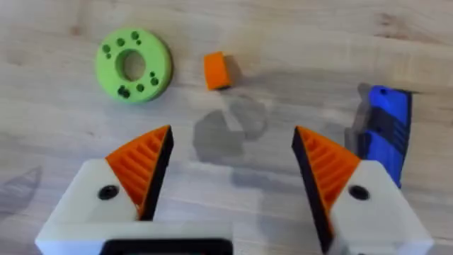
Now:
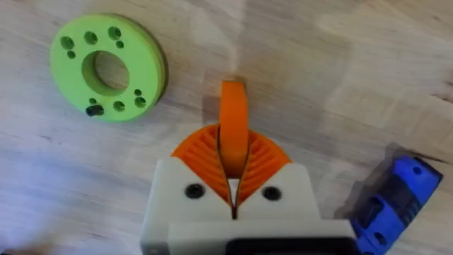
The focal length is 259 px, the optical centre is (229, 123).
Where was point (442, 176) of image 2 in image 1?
[410, 93]
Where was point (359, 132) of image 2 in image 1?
[330, 79]
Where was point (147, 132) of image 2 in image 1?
[163, 112]
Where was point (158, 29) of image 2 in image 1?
[163, 33]
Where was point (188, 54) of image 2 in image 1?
[185, 45]
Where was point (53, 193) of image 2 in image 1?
hidden
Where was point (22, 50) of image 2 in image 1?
[78, 67]
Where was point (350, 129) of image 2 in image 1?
[321, 79]
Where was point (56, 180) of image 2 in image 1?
hidden
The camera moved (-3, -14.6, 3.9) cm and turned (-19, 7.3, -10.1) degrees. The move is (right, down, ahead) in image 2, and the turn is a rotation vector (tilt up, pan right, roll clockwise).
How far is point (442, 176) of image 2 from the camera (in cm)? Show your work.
Same point in image 1: (410, 93)
Lens distortion: small
Without the rotation = (410, 93) rotated by (19, -7.3, 10.1) degrees = (386, 37)
Parallax in y = 37 − 176 = -139 px
Pixels from centre = 37 − 123 = -86 px
Depth = (focal length × move down − pixels from centre × move ahead) / parallax = (259 × (-14.6) − (-86) × 3.9) / (-139) = (-3781.4 − (-335.4)) / (-139) = -3446 / (-139) = 24.8 cm
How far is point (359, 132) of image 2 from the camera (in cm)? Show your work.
Same point in image 1: (330, 79)
Lens distortion: small
Without the rotation = (330, 79) rotated by (19, -7.3, 10.1) degrees = (316, 4)
Parallax in y = 4 − 132 = -128 px
Pixels from centre = 4 − 123 = -119 px
Depth = (focal length × move down − pixels from centre × move ahead) / parallax = (259 × (-14.6) − (-119) × 3.9) / (-128) = (-3781.4 − (-464.1)) / (-128) = -3317.3 / (-128) = 25.9 cm
